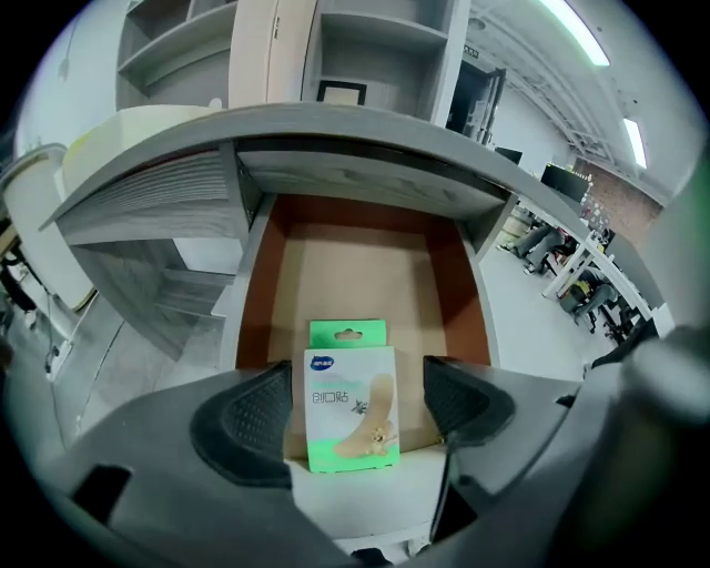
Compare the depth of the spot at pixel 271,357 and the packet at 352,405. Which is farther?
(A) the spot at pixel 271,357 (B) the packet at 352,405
(A) the spot at pixel 271,357
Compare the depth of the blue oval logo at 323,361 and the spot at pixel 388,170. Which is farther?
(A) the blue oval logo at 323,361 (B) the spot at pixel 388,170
(A) the blue oval logo at 323,361
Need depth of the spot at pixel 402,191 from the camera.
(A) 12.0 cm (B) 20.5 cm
(A) 12.0 cm
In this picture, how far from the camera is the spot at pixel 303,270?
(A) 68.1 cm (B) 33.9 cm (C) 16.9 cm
(C) 16.9 cm
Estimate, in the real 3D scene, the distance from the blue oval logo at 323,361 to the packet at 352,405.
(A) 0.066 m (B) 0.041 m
(B) 0.041 m
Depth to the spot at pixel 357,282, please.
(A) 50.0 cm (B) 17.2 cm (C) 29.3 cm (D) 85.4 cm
(B) 17.2 cm
